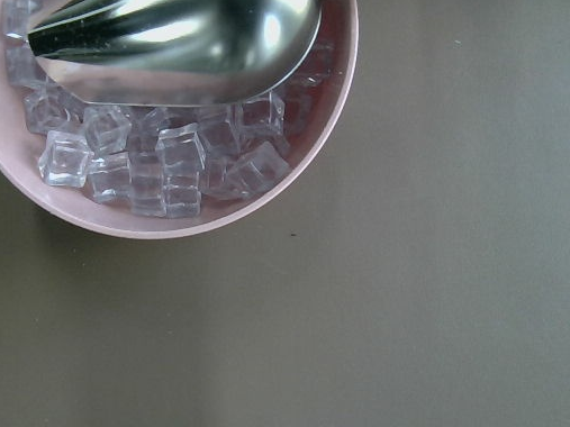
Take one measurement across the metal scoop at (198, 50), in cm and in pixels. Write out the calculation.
Actual size ≈ 14.5 cm
Edges: (33, 50), (308, 50)
Size in the image = 308 − 33 = 275 px
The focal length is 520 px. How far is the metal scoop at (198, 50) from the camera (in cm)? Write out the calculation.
Depth = focal length × actual size ÷ size in the image = 520 × 14.5 ÷ 275 = 27.4 cm
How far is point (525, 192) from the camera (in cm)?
33.9
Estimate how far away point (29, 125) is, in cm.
30.2
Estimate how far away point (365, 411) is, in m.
0.344
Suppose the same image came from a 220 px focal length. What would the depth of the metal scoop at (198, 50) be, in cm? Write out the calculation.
Depth = focal length × actual size ÷ size in the image = 220 × 14.5 ÷ 275 = 11.6 cm
